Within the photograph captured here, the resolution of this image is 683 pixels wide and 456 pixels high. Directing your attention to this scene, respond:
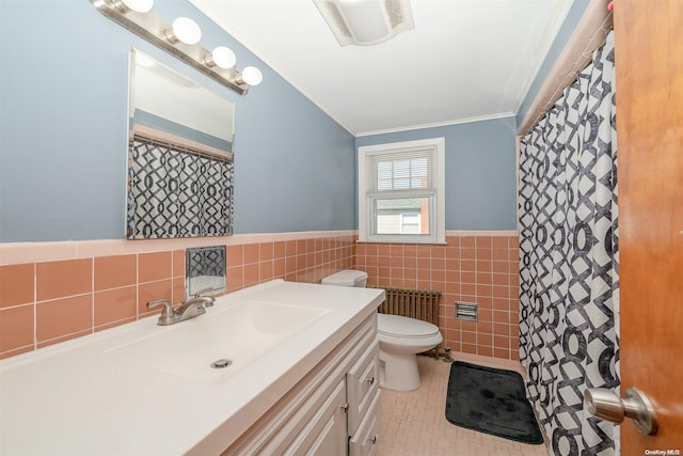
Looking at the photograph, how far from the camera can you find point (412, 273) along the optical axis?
2529 mm

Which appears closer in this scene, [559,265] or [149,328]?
[149,328]

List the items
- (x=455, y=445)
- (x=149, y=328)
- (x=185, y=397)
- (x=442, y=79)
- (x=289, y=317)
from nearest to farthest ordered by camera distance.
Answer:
(x=185, y=397) → (x=149, y=328) → (x=289, y=317) → (x=455, y=445) → (x=442, y=79)

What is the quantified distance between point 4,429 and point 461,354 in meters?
2.64

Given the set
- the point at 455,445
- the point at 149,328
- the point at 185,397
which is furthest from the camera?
the point at 455,445

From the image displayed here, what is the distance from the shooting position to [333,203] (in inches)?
91.4

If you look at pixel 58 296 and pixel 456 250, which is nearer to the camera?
pixel 58 296

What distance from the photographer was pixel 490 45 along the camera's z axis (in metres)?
1.44

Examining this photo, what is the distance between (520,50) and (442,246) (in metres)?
1.50

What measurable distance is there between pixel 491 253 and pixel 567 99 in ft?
4.56

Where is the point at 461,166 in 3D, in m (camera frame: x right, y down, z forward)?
(1.08, -0.55, 2.39)

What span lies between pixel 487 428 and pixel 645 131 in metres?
1.81

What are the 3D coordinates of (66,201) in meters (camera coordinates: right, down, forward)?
(-0.78, -0.08, 0.76)

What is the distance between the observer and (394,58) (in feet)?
5.10

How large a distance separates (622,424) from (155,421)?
0.81m

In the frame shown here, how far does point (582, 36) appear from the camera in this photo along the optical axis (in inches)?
39.3

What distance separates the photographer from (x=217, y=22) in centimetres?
124

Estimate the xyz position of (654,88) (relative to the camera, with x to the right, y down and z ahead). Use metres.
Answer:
(0.47, -0.21, 0.40)

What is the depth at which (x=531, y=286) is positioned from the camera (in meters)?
1.70

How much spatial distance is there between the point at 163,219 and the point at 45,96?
447 millimetres

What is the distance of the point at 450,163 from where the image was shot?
7.95 feet

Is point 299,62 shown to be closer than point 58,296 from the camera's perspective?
No

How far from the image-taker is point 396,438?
152 centimetres
